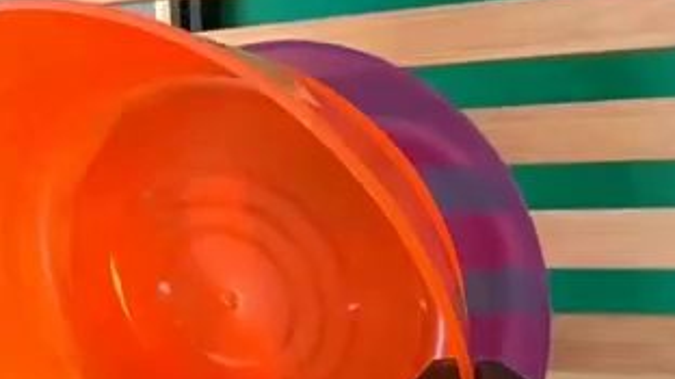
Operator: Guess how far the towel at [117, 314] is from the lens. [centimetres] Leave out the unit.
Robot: not visible
Operator: Tell me if the orange bowl at [117, 282] is nearer to the camera than 32 centimetres.
Robot: yes
